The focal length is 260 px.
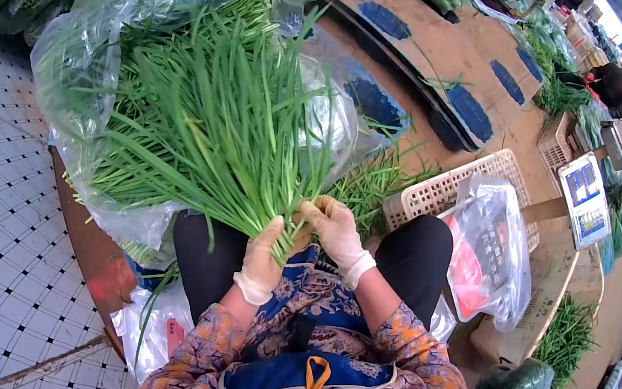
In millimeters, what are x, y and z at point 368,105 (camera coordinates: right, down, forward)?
(204, -315, 879)

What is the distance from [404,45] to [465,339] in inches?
44.81

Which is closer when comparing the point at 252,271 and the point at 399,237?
the point at 252,271

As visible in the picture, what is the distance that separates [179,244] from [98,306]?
0.71 m

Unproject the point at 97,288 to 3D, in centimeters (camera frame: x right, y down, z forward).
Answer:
(-80.6, 34.7, 70.5)

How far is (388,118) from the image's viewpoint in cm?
83.6

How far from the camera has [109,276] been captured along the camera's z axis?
0.73m

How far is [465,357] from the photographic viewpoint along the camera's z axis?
77.7 centimetres

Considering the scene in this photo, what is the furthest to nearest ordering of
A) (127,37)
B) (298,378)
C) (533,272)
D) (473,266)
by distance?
(533,272) > (473,266) > (127,37) > (298,378)

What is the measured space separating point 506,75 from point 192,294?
143.1 cm

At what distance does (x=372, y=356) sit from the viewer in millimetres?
358

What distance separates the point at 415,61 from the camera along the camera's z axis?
30.78 inches

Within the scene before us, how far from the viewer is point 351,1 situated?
0.81m

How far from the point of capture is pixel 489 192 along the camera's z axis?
18.74 inches

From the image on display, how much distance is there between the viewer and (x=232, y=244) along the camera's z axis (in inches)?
16.70

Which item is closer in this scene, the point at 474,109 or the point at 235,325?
the point at 235,325

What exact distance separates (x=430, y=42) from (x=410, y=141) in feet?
1.38

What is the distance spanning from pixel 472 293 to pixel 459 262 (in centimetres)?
9.4

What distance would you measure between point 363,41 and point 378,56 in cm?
9.1

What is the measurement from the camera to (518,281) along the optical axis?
0.42 metres

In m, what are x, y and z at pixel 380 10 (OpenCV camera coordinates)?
(0.297, -0.754, 0.855)

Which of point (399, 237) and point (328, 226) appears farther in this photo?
point (399, 237)

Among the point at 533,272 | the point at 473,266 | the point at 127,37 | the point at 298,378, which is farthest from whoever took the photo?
the point at 533,272
